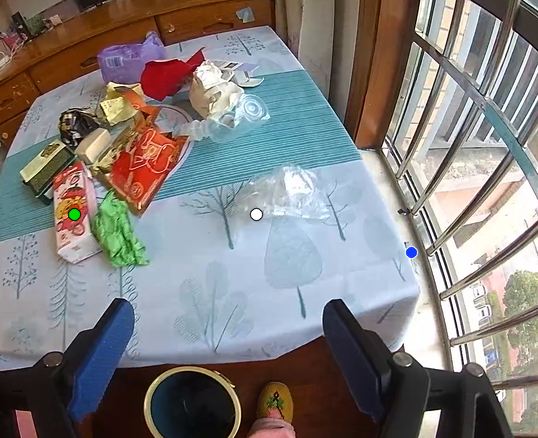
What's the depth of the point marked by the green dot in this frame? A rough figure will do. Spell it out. two hundred eighty-one millimetres
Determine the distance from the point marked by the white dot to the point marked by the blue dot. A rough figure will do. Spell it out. five hundred thirty millimetres
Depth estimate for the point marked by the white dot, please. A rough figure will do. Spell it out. three hundred seventeen millimetres
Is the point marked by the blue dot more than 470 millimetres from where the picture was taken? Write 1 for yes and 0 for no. 1
